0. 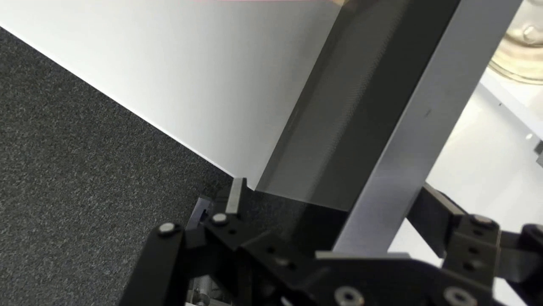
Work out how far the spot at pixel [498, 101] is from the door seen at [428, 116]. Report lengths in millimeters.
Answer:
380 mm
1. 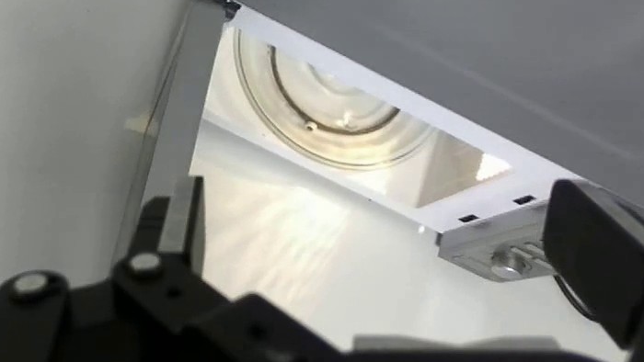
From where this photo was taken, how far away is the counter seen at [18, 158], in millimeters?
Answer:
609 mm
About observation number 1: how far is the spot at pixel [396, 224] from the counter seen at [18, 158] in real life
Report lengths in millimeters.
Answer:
426 mm
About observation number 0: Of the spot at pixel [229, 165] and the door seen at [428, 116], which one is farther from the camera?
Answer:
the spot at pixel [229, 165]
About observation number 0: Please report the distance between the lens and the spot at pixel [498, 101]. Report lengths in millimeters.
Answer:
415 mm
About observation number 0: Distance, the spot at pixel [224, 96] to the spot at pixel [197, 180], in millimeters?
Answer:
1016 mm
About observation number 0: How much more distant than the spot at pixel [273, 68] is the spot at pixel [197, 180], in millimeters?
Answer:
959 mm
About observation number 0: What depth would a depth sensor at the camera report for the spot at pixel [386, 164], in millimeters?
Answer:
141 mm
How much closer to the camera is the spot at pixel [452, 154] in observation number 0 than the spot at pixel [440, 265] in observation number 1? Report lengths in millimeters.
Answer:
345 mm
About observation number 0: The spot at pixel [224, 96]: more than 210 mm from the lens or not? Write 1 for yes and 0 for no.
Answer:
1
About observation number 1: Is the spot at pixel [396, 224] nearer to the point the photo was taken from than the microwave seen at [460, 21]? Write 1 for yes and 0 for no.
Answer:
0
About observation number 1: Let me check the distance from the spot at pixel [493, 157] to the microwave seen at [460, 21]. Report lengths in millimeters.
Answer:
138 mm
